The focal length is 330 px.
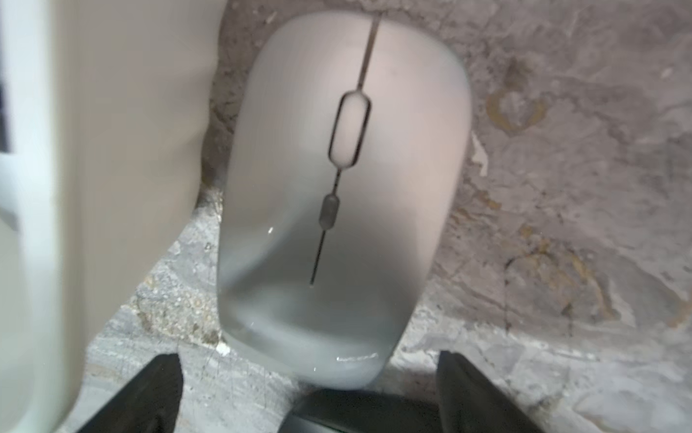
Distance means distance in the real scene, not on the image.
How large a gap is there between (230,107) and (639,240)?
12.2 cm

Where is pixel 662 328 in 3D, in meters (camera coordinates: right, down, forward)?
(0.093, 0.030, 0.112)

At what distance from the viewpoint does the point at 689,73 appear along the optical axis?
0.083 meters

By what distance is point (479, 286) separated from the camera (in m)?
0.112

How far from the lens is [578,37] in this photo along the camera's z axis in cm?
8.1

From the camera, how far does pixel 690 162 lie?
0.092 m

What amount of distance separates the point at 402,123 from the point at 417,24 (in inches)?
1.09

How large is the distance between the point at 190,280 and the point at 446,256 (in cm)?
9.3

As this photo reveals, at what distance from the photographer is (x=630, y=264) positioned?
0.104 metres

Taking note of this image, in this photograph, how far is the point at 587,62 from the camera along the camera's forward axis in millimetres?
83

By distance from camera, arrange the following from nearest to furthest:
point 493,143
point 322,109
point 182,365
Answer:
point 322,109 < point 493,143 < point 182,365

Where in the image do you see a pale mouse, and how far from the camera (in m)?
[343, 198], 0.079 m

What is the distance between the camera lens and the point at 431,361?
0.415 ft

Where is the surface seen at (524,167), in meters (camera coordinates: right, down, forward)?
(0.048, -0.013, 0.095)

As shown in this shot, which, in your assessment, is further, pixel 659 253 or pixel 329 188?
pixel 659 253

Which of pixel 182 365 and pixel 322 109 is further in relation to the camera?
pixel 182 365

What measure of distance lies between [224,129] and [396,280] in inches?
2.58

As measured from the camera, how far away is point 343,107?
0.239 ft
